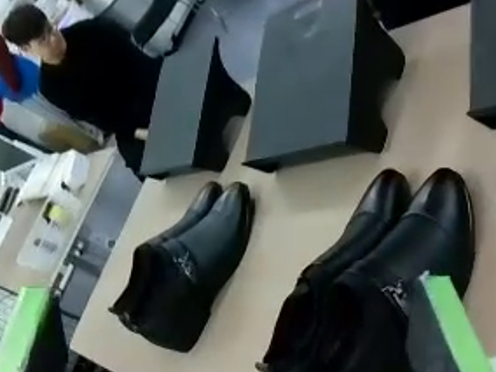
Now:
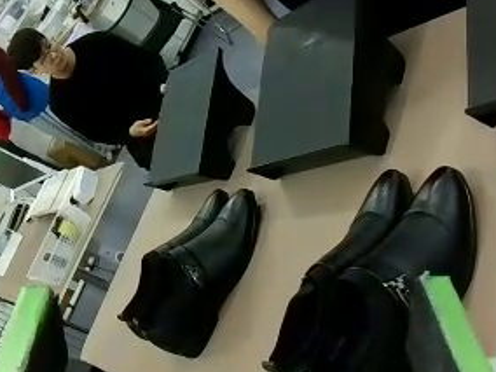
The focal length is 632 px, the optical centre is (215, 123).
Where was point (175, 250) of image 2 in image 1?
[168, 243]
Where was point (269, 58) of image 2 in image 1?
[267, 49]
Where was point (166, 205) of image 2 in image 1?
[159, 195]
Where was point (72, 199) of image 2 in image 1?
[63, 184]
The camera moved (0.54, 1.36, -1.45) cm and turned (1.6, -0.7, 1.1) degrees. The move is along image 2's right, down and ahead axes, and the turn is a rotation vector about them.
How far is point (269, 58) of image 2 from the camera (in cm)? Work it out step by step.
In image 1: (267, 49)
Lens distortion: small
Without the rotation = (267, 49) rotated by (-1.6, 0.7, -1.1) degrees = (273, 66)
Parallax in y = 66 − 58 = 8 px, too small to triangulate
Estimated depth ≈ 97.1 cm
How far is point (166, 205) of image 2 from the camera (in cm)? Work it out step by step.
In image 1: (159, 195)
Lens distortion: small
Without the rotation = (159, 195) rotated by (-1.6, 0.7, -1.1) degrees = (168, 214)
Parallax in y = 214 − 205 = 9 px, too small to triangulate
Estimated depth ≈ 127.6 cm
